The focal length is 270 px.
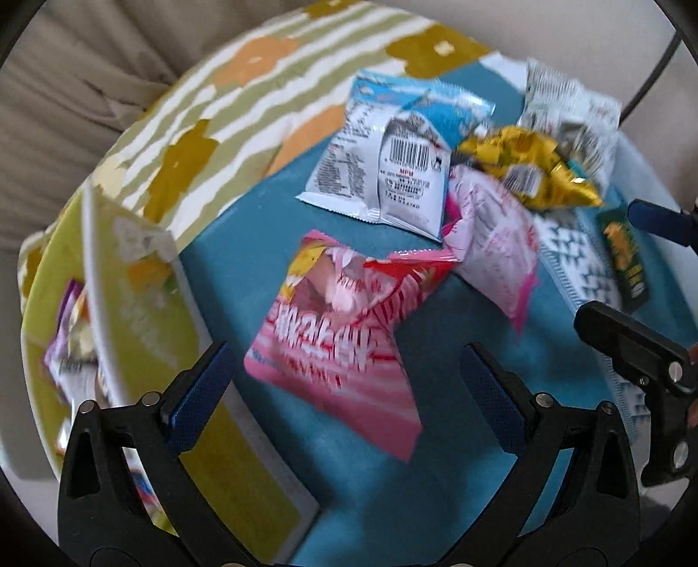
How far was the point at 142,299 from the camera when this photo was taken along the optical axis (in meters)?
0.152

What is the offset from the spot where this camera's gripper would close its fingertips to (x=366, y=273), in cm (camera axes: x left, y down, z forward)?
(-1.0, -3.3, 1.1)

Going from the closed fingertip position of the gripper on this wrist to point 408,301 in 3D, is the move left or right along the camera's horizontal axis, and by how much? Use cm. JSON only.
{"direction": "right", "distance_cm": 3.3}

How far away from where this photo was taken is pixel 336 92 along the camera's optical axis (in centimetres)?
51.0

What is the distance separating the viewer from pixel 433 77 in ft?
1.515

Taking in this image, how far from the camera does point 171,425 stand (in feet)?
0.174

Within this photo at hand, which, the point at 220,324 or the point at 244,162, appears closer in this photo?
the point at 220,324

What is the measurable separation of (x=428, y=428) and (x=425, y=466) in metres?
0.033

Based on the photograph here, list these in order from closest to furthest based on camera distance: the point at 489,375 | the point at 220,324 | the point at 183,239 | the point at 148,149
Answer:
the point at 489,375 < the point at 220,324 < the point at 183,239 < the point at 148,149

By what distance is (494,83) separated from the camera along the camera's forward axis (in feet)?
0.729

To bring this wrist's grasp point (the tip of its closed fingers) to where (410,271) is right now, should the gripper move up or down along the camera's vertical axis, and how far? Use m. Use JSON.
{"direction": "up", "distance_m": 0.034}

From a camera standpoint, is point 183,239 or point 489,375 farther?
point 183,239

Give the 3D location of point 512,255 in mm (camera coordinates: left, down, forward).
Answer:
(-97, -9, 137)

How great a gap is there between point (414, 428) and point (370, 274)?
8.4cm

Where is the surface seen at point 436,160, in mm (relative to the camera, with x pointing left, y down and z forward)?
(-60, -75, 166)

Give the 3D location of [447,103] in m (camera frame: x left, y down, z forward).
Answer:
(-0.074, -0.125, 0.163)

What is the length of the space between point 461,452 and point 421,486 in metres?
0.041

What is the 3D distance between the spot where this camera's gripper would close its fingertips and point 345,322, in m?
0.010

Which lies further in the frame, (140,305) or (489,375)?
(140,305)

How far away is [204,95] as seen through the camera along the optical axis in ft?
2.002

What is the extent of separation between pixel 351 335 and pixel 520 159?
166 mm

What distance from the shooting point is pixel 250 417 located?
0.601 ft

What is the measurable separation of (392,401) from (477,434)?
0.098 metres

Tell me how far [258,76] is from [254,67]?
0.070 meters

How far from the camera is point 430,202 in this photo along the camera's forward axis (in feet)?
0.572

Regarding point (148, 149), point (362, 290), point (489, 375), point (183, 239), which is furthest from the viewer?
point (148, 149)

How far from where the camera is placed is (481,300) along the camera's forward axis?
0.591ft
